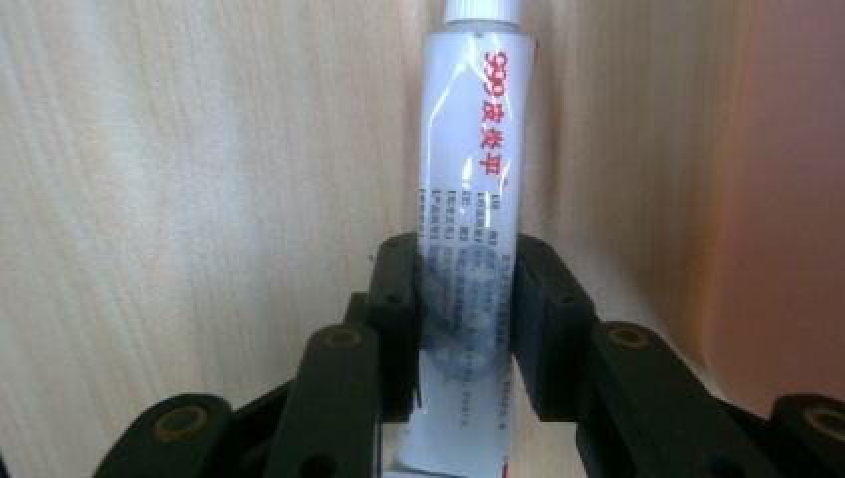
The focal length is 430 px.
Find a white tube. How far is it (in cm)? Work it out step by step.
Pixel: (479, 54)
Edge pixels: (418, 233), (516, 240)
Size in the image = √((516 − 418)² + (240 − 233)²) = 98 px
True size ≈ 1.8 cm
Depth = focal length × true size ÷ size in the image = 430 × 1.8 ÷ 98 = 7.9 cm
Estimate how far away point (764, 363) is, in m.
0.127
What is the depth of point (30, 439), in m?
0.134
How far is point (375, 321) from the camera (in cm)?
6.9
